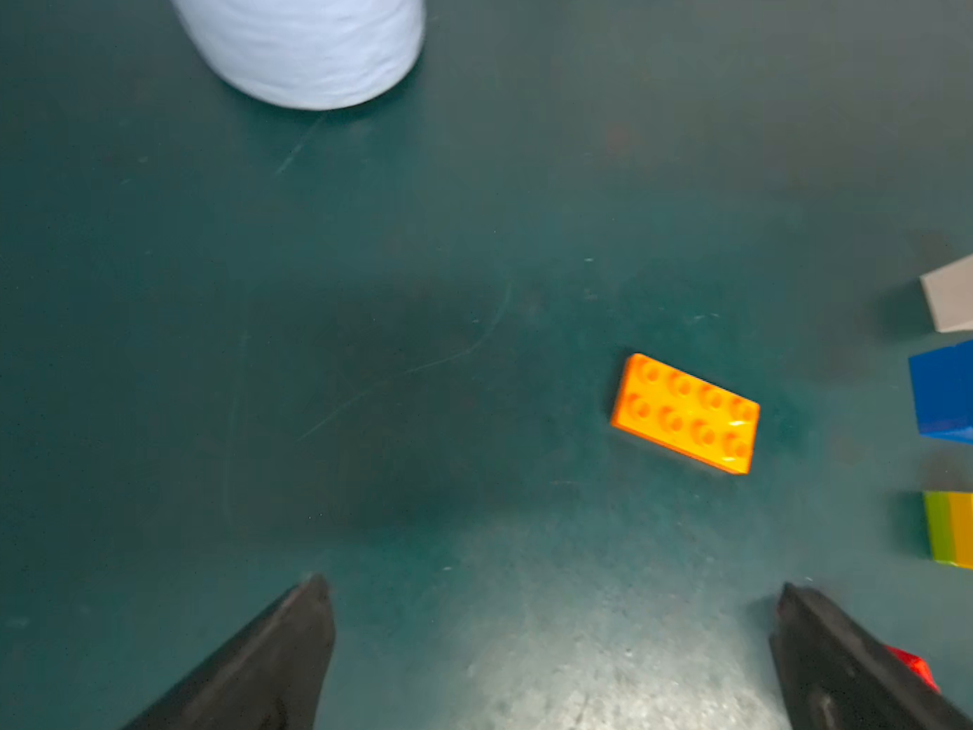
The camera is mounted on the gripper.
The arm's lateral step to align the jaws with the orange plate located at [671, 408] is 5 cm to the right.
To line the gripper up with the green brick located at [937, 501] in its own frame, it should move 18 cm to the right and 7 cm down.
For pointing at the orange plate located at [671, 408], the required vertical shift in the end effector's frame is down.
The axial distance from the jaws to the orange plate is 11 cm.
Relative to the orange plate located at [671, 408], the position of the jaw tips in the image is lower.
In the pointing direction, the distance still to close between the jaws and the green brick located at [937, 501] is 11 cm.
